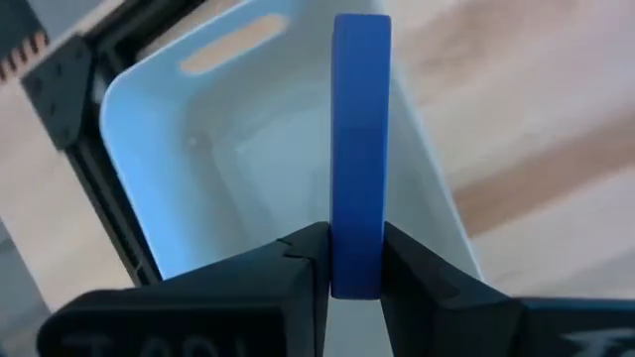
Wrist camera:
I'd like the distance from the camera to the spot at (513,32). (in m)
0.188

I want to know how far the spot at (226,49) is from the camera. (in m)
0.222

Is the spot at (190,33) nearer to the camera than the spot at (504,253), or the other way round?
spot at (190,33)

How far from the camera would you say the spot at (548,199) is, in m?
0.191

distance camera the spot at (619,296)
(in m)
0.187

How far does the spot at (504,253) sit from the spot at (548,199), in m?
0.041

